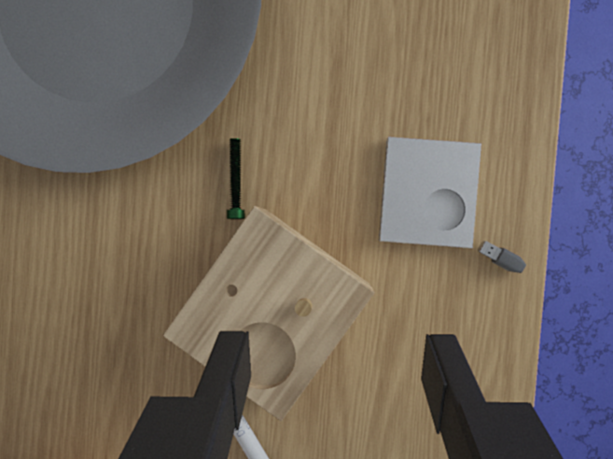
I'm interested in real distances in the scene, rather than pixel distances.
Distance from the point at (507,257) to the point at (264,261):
6 inches
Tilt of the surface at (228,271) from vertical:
90 deg
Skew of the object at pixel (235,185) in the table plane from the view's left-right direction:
90 deg
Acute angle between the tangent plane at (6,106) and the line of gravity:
64 deg
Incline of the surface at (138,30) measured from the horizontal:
0 deg
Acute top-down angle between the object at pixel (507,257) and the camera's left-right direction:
29 deg
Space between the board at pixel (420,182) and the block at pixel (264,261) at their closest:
1 inch
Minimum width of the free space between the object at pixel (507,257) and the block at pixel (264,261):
3 inches
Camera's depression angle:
86 deg
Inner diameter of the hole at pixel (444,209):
1 inch
